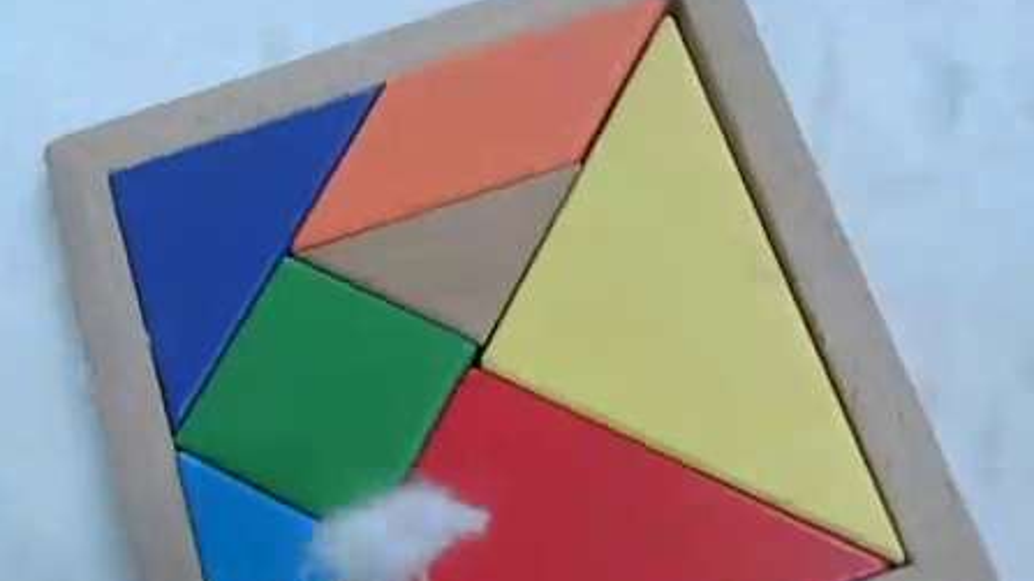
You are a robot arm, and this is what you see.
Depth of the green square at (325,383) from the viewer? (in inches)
6.5 in
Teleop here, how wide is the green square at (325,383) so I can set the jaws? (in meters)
0.035 m
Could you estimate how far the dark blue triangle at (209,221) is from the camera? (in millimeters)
175 mm
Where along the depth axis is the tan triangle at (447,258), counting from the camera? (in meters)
0.169 m
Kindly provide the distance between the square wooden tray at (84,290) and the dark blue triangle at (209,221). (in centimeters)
2.4 cm
